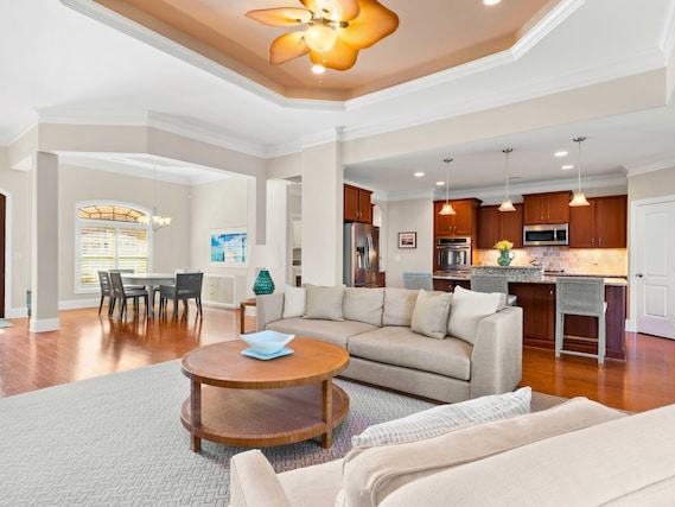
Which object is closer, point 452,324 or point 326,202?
point 452,324

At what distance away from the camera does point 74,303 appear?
7402 mm

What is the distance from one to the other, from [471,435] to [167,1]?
377 cm

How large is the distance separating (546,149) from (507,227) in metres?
3.26

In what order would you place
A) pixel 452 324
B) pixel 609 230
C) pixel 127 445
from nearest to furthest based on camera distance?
pixel 127 445
pixel 452 324
pixel 609 230

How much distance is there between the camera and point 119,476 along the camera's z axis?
196 centimetres

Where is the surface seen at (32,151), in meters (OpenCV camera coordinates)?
(-4.35, -1.45, 5.22)

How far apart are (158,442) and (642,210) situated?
7309mm

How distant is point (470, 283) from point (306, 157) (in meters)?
3.08

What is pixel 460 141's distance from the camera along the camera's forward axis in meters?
4.61

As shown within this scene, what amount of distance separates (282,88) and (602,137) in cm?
392

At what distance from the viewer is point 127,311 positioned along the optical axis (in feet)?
23.5

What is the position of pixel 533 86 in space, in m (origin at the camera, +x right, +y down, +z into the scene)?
(2.06, -1.77, 4.08)

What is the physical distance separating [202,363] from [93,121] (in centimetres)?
426

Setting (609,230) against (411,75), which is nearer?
(411,75)

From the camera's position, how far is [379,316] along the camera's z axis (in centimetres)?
388

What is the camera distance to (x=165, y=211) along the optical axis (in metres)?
8.79

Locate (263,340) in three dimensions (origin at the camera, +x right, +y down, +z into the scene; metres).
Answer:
(-0.53, 0.63, 2.71)

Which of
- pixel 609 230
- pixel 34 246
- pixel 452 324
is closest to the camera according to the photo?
pixel 452 324

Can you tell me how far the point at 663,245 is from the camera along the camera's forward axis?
587 cm

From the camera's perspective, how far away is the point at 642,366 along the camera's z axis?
166 inches

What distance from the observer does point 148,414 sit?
8.82 ft

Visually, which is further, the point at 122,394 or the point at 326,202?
the point at 326,202
